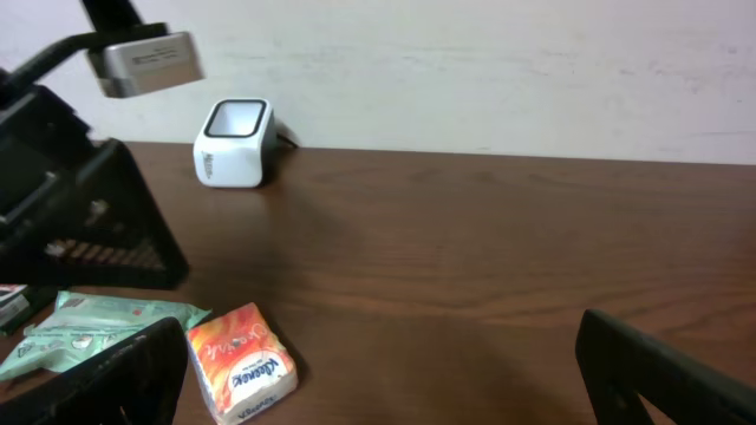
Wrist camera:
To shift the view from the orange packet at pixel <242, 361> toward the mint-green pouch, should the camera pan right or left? left
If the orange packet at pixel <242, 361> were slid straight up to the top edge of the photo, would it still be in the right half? no
